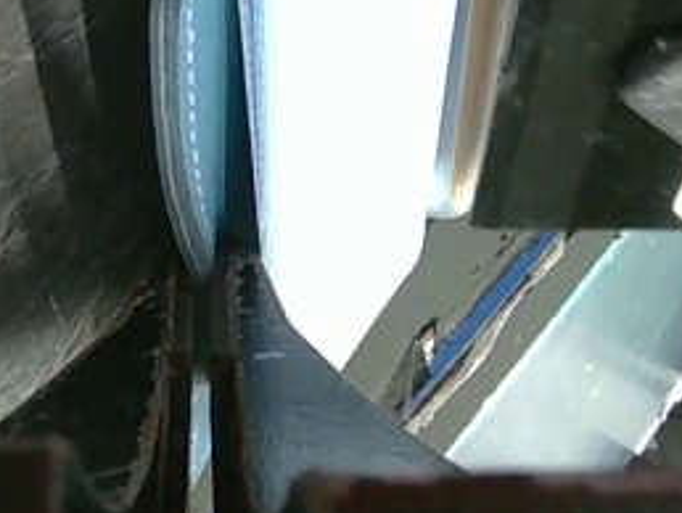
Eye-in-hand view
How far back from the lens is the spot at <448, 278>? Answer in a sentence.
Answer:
The depth of the spot at <448, 278> is 26.2 cm.
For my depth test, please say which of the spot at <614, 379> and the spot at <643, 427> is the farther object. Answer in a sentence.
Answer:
Of the spot at <614, 379> and the spot at <643, 427>, the more distant from the viewpoint is the spot at <643, 427>.
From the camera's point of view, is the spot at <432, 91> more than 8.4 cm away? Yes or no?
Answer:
Yes.
